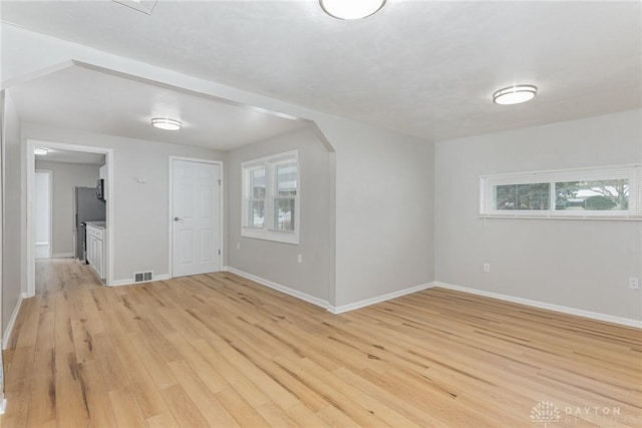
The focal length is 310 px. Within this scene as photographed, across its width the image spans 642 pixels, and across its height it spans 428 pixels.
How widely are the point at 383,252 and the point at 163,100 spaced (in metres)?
3.26

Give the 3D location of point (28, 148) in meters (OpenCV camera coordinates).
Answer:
(-4.06, -0.91, 4.29)

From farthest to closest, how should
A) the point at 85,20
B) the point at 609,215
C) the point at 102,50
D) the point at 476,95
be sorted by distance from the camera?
the point at 609,215
the point at 476,95
the point at 102,50
the point at 85,20

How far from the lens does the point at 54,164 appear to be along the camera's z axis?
7648 millimetres

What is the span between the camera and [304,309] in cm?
390

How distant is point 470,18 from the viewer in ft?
5.90

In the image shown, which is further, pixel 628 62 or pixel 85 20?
pixel 628 62

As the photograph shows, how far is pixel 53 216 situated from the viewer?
769 cm

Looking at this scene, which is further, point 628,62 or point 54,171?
point 54,171

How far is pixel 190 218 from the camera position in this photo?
226 inches

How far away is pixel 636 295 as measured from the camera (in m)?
3.35

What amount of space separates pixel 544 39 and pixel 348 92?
1.51 m

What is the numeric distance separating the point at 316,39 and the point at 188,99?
5.90 ft

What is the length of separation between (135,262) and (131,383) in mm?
3404

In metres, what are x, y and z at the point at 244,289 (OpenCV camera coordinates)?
(-1.19, 1.17, 4.79)

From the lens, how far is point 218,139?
5082 mm

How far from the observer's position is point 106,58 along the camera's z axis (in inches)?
85.8

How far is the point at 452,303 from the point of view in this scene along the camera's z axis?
13.7ft

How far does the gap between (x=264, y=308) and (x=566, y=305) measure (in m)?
3.74

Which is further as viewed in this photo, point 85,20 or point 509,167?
point 509,167

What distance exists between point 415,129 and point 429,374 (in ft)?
10.3

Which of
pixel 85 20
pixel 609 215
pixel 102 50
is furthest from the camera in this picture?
pixel 609 215

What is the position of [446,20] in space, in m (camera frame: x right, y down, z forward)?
(0.74, -1.14, 1.81)
